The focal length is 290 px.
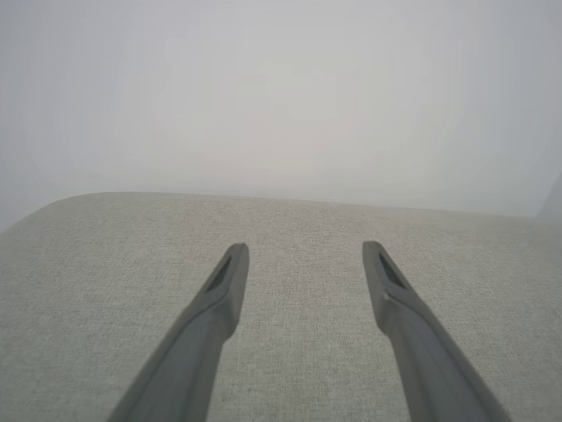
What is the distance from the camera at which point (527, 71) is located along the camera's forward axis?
0.50 meters

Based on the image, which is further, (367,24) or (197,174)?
(197,174)

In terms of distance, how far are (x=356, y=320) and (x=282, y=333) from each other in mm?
64

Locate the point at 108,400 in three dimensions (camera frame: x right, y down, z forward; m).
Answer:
(-0.111, 0.122, 0.192)

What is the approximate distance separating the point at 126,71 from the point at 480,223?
25.41 inches

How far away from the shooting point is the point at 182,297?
26.7cm

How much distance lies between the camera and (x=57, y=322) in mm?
246

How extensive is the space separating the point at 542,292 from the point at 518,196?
1.612ft

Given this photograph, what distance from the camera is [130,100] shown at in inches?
21.59

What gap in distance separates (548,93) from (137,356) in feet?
2.64

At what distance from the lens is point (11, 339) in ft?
0.76

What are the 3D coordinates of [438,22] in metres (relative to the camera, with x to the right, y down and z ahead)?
(0.281, -0.338, 0.463)

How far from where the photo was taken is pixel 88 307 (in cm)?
25.8

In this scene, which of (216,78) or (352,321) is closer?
(352,321)

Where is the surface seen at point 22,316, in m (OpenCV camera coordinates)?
(-0.215, 0.088, 0.252)

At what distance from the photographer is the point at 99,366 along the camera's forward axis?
213mm

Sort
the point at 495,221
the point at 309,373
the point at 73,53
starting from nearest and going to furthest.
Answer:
the point at 309,373 → the point at 495,221 → the point at 73,53

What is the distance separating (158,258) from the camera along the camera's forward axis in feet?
1.03

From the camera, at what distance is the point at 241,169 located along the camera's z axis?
60.9cm

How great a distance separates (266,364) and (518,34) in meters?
0.69

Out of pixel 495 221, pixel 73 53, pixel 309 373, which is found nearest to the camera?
pixel 309 373

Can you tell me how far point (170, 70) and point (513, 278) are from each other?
607 millimetres

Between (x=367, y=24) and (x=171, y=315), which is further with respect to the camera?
(x=367, y=24)
